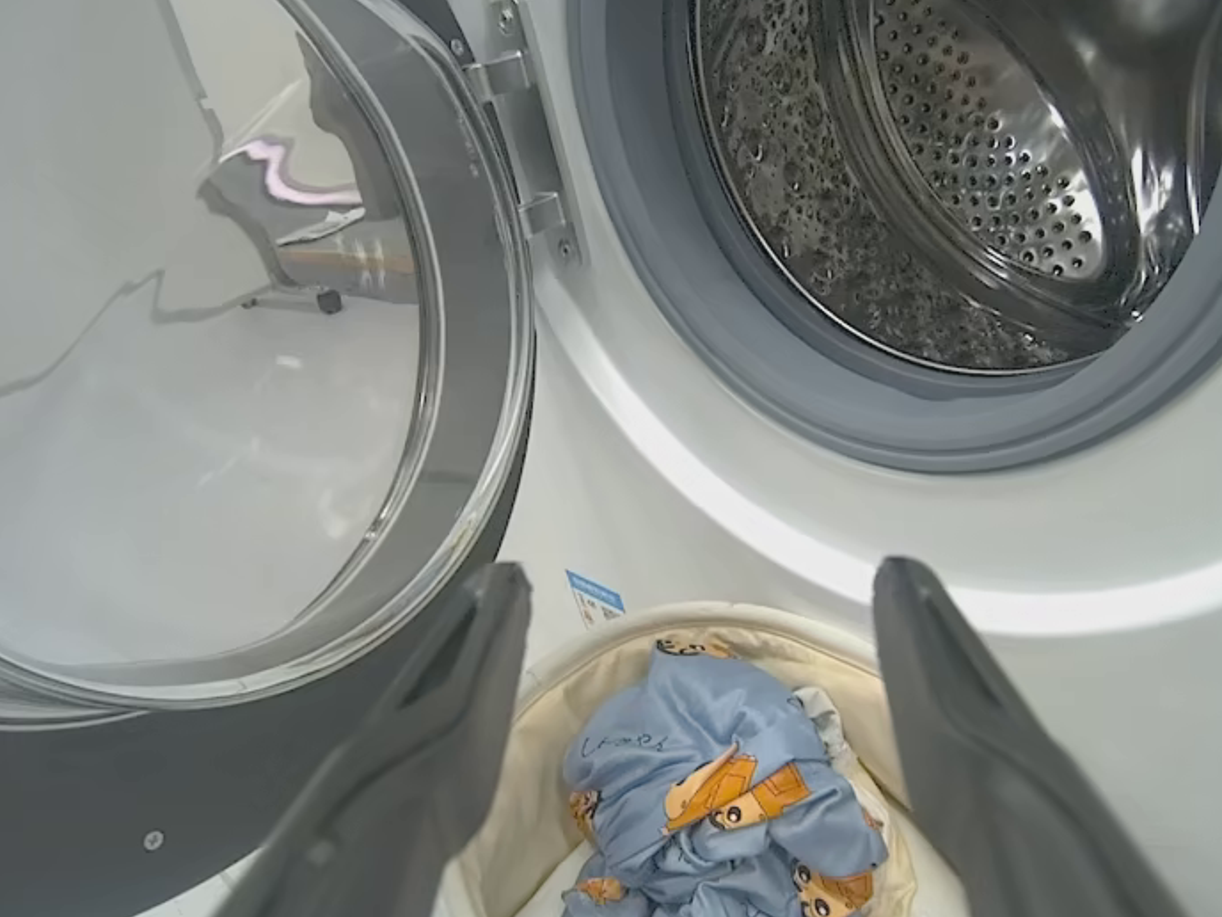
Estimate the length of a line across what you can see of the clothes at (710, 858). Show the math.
True size ≈ 14.4 cm
Endpoints: (590, 842), (882, 882)
Apparent size = √((882 - 590)² + (882 - 842)²) = 295 px
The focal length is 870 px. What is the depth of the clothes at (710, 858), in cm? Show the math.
Distance = focal length × true size / apparent size = 870 × 14.4 / 295 = 42.5 cm
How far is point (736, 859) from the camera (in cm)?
39.1
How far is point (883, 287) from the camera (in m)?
0.68
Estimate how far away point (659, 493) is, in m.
0.56
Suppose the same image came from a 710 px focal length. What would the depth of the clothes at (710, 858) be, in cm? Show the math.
Distance = focal length × true size / apparent size = 710 × 14.4 / 295 = 34.7 cm
